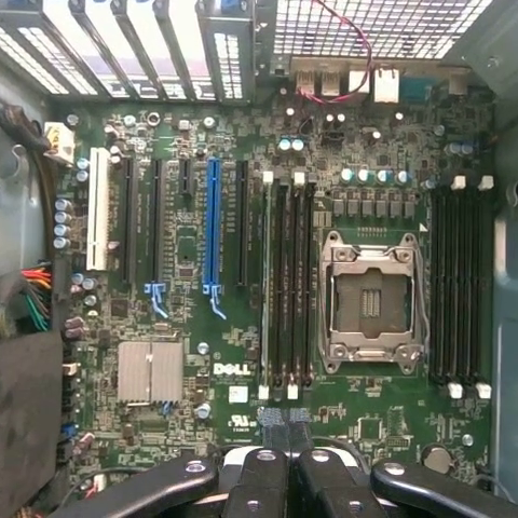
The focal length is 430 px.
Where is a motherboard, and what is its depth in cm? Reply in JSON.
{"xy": [247, 247], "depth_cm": 31.2}
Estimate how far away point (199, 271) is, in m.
0.31
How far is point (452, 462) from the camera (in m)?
0.31
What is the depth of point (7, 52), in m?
0.24
